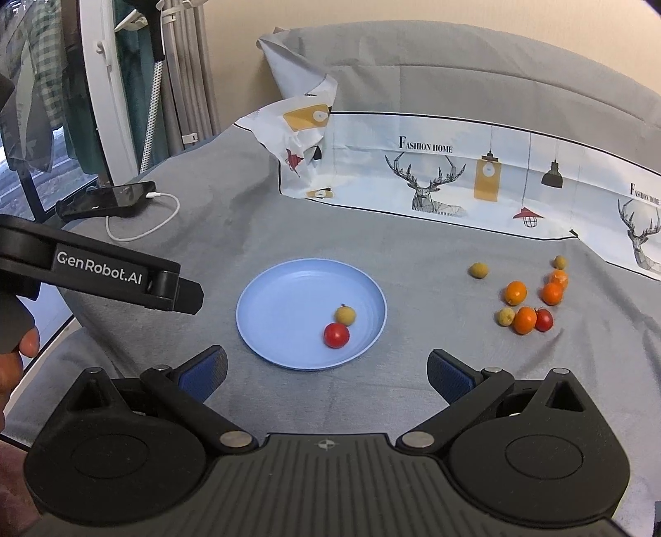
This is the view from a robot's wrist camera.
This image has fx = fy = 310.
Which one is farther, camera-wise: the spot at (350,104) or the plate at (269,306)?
the spot at (350,104)
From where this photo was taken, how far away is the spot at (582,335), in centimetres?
34.5 cm
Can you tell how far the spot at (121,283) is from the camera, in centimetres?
10.9 cm
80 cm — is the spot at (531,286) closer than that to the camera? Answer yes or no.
yes
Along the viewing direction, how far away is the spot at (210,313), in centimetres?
41.9 cm
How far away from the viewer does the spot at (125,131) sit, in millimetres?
847 mm
